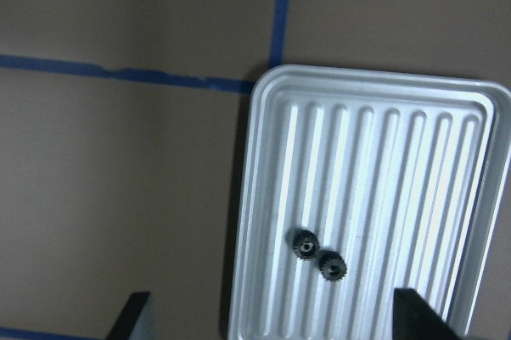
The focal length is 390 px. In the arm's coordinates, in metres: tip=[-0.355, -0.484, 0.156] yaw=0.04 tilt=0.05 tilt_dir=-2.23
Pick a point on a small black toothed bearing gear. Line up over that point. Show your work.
Small black toothed bearing gear: at (306, 247)
Spot straight below the gripper: (262, 199)
Offset right in the picture ≈ 0.034 m
Offset up in the picture ≈ -0.039 m
Picture right, in the arm's axes = (cos(yaw), sin(yaw)) = (cos(0.04), sin(0.04)) = (0.999, 0.040)
Picture up, in the arm's axes = (-sin(yaw), cos(yaw)) = (-0.040, 0.999)
Move = offset right × picture right + offset up × picture up = 0.034 × (0.999, 0.040) + (-0.039) × (-0.040, 0.999) = (0.036, -0.038) m
Goal = tip + move = (-0.355, -0.484) + (0.036, -0.038) = (-0.319, -0.522) m
Length of the move = √(0.036² + (-0.038)²) = 0.052 m
Lined up to begin with (within 0.02 m)? 0.052 ≥ 0.02, so no
